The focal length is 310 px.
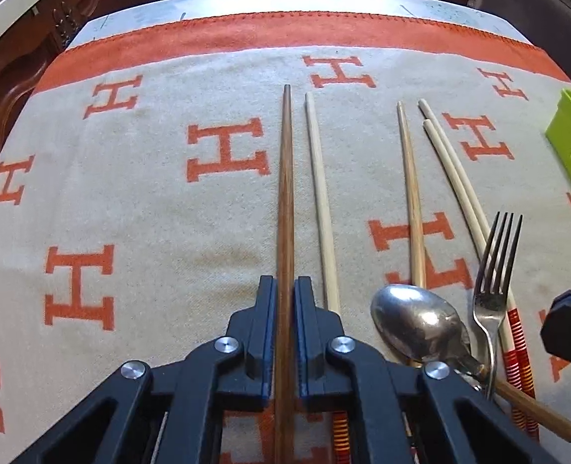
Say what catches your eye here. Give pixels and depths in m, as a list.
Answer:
- brown chopstick (411, 198): 0.152 m
- dark wooden chopstick (285, 198): 0.153 m
- fork (496, 267): 0.131 m
- steel spoon (413, 322): 0.116 m

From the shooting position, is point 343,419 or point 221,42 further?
point 221,42

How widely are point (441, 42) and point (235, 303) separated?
309 millimetres

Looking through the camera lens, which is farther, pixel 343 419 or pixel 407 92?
pixel 407 92

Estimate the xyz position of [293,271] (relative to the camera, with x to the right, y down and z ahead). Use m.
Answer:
(0.004, 0.017, 0.136)

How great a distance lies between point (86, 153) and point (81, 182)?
24 mm

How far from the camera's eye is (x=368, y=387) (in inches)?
2.60

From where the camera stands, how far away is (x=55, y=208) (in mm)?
148

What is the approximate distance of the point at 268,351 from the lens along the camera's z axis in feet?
0.27

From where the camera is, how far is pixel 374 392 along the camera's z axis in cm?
6.4

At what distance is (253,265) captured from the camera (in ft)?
0.45

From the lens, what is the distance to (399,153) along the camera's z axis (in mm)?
169

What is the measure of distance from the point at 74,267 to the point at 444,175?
21.4cm

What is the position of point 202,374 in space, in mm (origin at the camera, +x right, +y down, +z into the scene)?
(-21, 37, 71)

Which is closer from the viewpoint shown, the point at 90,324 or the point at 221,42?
the point at 90,324

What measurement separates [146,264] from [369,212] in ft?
0.37

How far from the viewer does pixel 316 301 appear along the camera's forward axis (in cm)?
13.1

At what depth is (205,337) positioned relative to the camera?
123 millimetres
